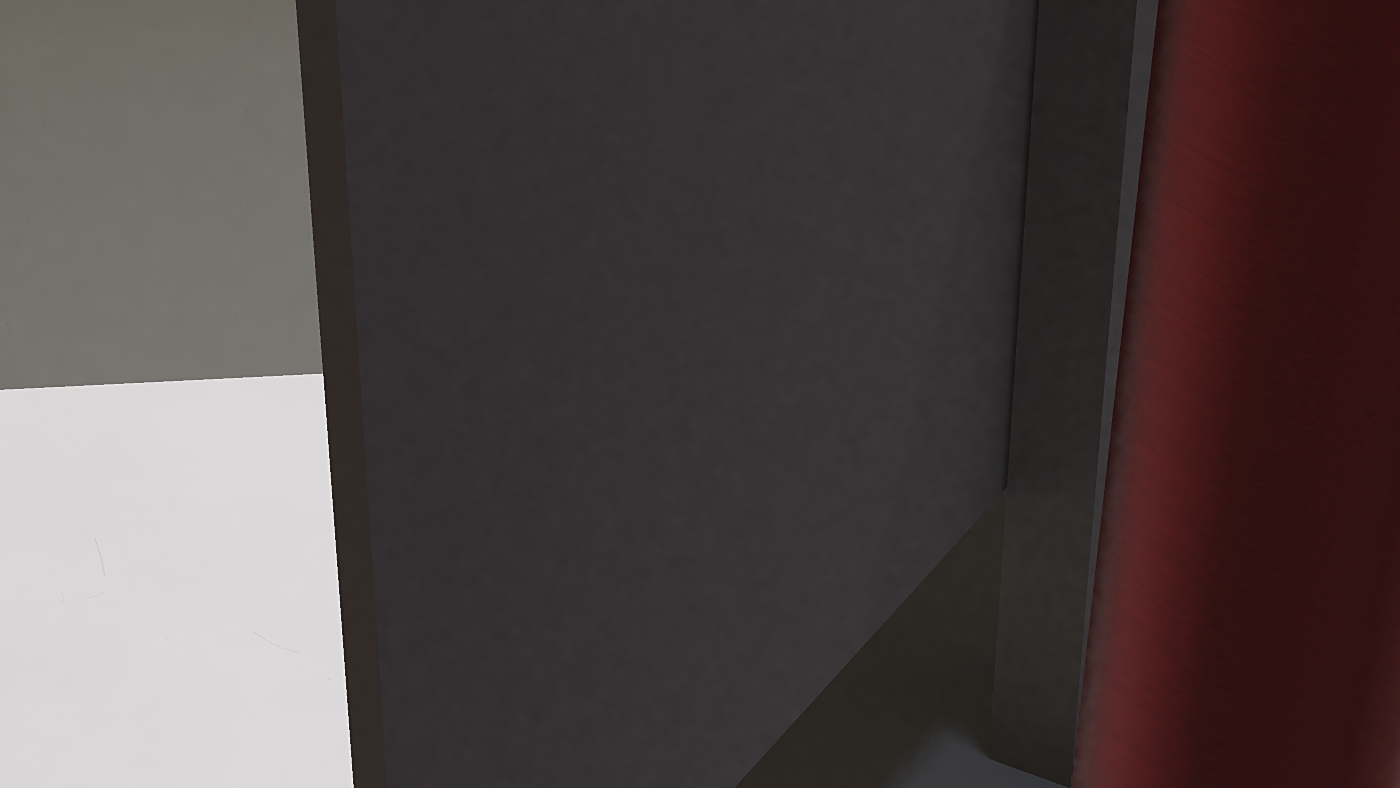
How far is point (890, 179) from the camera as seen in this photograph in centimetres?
71.0

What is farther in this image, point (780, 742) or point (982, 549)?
point (982, 549)

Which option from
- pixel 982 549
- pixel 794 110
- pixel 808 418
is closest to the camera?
pixel 794 110

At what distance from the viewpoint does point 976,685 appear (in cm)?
90.7

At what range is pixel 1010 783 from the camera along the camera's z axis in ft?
2.85

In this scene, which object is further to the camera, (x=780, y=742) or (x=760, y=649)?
(x=780, y=742)

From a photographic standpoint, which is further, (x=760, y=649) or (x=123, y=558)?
(x=123, y=558)

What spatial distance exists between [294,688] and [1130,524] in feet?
1.90

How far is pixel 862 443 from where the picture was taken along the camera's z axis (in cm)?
73.9

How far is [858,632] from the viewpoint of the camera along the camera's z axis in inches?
30.33

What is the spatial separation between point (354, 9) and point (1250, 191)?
206 millimetres

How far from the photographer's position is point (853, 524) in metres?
0.75

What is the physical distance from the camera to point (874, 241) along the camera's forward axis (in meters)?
0.71

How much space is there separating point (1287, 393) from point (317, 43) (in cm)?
20.9

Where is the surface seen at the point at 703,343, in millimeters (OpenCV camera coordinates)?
(1, -10, 649)

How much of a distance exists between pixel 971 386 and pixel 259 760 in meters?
0.24

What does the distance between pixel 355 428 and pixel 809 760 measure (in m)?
0.36

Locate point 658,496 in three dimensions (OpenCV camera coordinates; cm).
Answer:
(-0.9, 2.1, 65.1)

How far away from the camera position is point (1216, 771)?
378 mm

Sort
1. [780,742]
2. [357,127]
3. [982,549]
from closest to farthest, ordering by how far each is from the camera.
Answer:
[357,127]
[780,742]
[982,549]

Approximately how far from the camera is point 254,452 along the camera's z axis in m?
1.03

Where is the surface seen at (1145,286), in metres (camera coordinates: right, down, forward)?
(0.051, -0.012, 0.358)

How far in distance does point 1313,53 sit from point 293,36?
271.4cm
